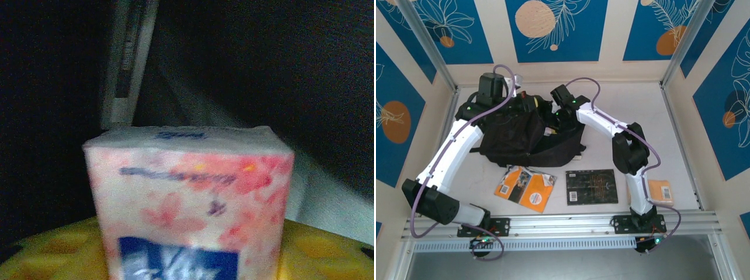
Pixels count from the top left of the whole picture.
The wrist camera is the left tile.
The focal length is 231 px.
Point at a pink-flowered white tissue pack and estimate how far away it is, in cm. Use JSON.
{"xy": [190, 180], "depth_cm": 5.8}
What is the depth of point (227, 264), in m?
0.060
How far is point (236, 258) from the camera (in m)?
0.060
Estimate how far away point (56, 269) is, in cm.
5.8
